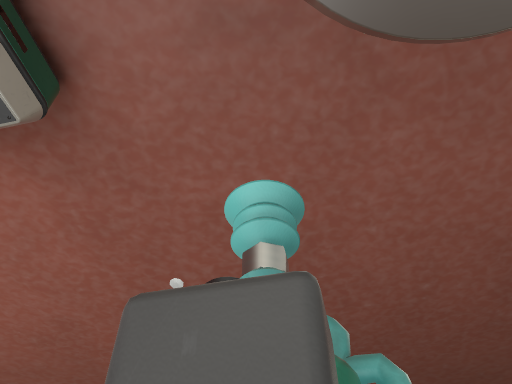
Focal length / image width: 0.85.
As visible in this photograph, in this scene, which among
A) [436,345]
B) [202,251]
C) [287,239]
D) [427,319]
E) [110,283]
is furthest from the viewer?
[436,345]

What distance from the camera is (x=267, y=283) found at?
65 mm

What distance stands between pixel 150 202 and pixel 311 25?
906 mm

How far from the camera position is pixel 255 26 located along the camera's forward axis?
4.072 ft

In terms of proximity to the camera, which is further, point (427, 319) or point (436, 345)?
point (436, 345)

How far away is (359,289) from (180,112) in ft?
4.111

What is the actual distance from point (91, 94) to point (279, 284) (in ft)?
4.797

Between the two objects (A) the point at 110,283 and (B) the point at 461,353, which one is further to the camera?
(B) the point at 461,353

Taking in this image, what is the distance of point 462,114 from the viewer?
1441 mm

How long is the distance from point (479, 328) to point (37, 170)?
2307mm

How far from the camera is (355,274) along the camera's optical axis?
2034 millimetres

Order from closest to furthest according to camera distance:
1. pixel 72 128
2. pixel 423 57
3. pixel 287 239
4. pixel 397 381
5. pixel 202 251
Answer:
pixel 397 381
pixel 287 239
pixel 423 57
pixel 72 128
pixel 202 251

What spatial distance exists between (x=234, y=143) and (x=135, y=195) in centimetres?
46.5

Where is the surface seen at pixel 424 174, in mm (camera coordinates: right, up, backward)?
(626, 65, -1618)

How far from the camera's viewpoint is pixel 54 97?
1.277m

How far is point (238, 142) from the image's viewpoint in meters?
1.518

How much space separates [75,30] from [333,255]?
1333mm

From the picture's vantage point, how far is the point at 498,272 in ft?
6.643

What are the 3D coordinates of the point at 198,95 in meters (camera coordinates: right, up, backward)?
(-0.184, 0.308, -1.392)

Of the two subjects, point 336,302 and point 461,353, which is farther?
point 461,353

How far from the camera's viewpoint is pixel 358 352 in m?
2.545

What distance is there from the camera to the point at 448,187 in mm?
1662

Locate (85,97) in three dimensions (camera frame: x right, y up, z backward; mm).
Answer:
(-547, 303, -1396)
